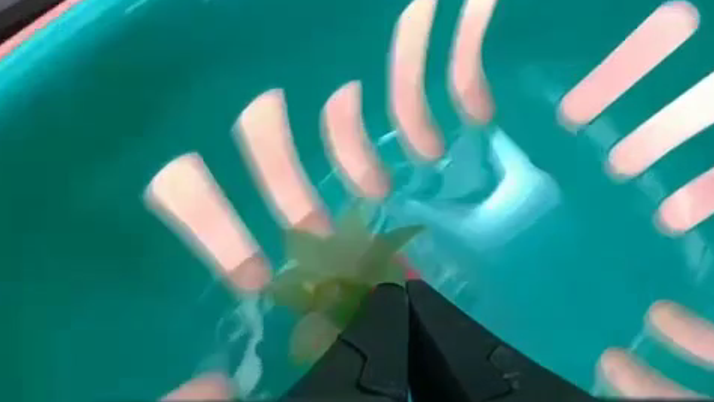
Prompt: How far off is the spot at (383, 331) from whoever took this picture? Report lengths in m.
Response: Close to 0.078 m.

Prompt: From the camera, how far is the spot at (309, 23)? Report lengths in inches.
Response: About 4.5 in.

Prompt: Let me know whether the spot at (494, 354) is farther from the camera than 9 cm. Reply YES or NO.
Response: NO

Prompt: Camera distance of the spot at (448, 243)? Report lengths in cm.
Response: The depth is 16.9 cm.

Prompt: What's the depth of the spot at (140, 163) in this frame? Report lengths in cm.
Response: Somewhere near 10.7 cm.

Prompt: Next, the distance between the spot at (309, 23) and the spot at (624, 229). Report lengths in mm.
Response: The distance is about 134 mm.

